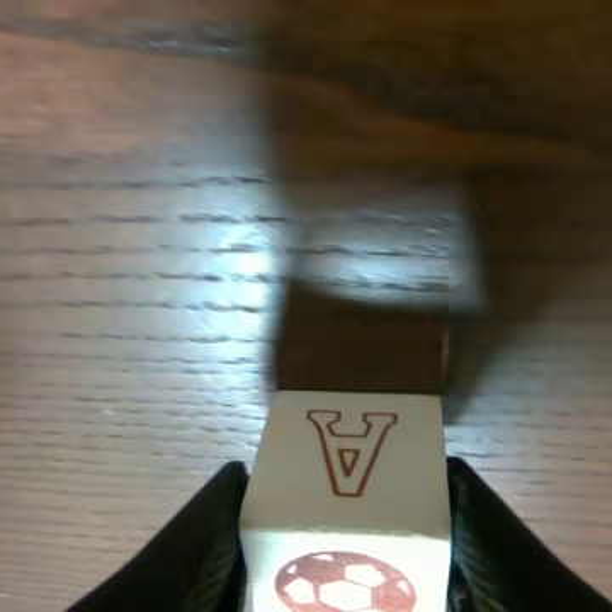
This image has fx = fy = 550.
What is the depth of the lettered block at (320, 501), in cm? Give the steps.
True span ~ 3.0 cm
Opposite edges: (243, 501), (447, 501)
Span in the image = 447 - 243 = 204 px
Depth = focal length * true span / span in the image = 550 * 3.0 / 204 = 8.1 cm
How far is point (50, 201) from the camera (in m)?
0.088
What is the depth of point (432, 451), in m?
0.088
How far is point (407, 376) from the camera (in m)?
0.098
